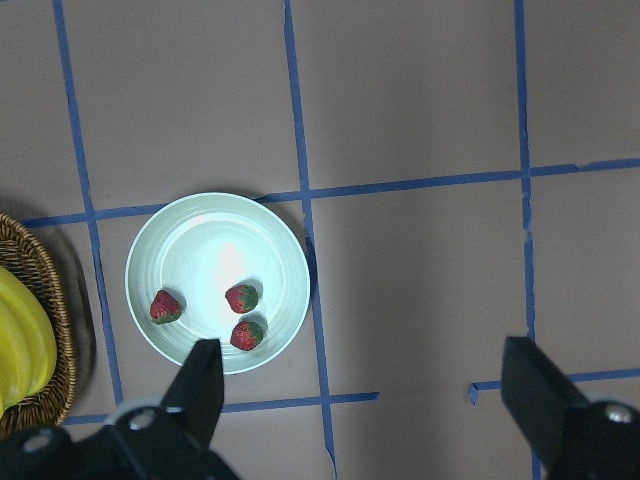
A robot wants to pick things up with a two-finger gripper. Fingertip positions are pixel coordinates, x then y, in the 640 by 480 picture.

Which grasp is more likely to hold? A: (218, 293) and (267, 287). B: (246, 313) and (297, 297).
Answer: A

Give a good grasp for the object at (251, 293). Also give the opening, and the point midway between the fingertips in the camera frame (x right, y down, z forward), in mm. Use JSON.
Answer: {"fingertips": [[222, 281], [264, 310]], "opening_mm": 56, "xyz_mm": [-93, 64, 517]}

